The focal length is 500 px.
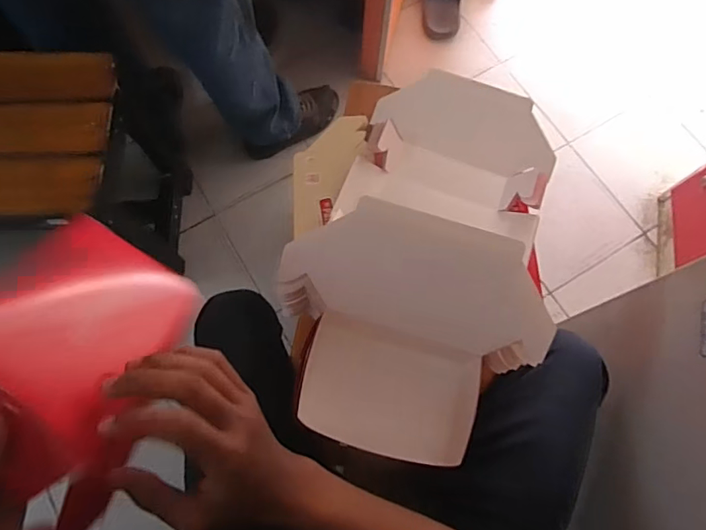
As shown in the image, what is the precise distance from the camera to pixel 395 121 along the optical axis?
0.75 metres

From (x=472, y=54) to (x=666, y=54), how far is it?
0.53 meters

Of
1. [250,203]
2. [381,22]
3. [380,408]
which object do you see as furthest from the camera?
[250,203]

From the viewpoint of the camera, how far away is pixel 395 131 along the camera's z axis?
0.74 metres

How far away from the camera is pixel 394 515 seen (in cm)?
39.1

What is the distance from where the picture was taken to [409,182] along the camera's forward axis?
2.403 ft

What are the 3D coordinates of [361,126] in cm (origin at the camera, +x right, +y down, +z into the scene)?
(1.2, -21.3, 76.8)

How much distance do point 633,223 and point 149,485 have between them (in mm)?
1211

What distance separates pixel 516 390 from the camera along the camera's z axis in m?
0.57

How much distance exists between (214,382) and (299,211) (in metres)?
0.45

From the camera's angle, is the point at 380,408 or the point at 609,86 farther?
the point at 609,86

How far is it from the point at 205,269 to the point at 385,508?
82.3cm

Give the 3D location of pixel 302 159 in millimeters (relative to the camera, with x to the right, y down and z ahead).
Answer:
(-77, -158, 748)

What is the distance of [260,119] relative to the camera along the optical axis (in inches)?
39.46

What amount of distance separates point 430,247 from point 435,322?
77 mm

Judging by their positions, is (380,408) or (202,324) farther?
(202,324)

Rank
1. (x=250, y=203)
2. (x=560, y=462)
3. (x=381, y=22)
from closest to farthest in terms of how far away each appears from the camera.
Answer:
(x=560, y=462)
(x=381, y=22)
(x=250, y=203)

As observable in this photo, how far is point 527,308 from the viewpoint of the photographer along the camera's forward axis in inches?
19.53

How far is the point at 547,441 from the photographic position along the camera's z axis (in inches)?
21.63

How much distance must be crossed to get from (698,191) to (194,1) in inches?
40.19

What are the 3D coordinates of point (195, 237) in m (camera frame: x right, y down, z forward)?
(-0.365, -0.063, 1.138)

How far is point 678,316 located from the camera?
0.64 metres

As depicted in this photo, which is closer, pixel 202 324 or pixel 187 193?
pixel 202 324
